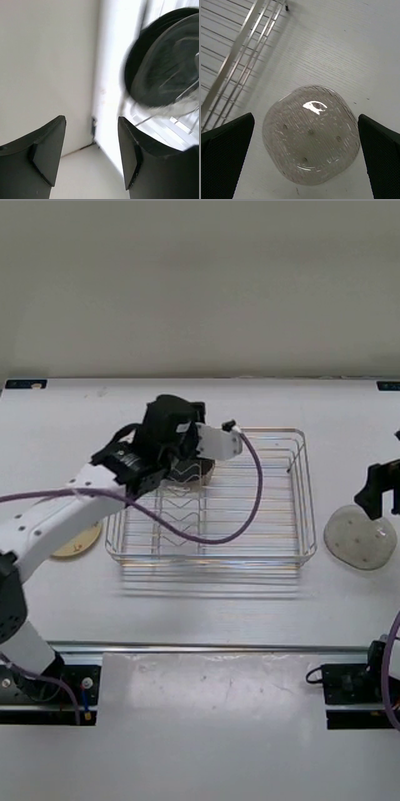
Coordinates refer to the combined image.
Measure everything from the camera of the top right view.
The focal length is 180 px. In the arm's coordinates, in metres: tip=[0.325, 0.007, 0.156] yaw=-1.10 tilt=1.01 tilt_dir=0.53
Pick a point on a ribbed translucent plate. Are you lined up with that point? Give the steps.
Ribbed translucent plate: pixel (310, 140)
Where the gripper would land, going straight down: (316, 118)
Offset right in the picture ≈ -0.010 m
Offset up in the picture ≈ -0.035 m
Picture right, in the arm's axes = (cos(yaw), sin(yaw)) = (cos(-1.10), sin(-1.10)) = (0.454, -0.891)
Picture up, in the arm's axes = (-sin(yaw), cos(yaw)) = (0.891, 0.454)
Move = offset right * picture right + offset up * picture up = -0.010 * (0.454, -0.891) + (-0.035) * (0.891, 0.454) = (-0.036, -0.007) m
Target = tip + move = (0.325, 0.007) + (-0.036, -0.007) = (0.289, 0.000) m
Length of the move = sqrt((-0.036)^2 + (-0.007)^2) = 0.037 m
Lined up (within 0.02 m)? 0.037 >= 0.02, so no
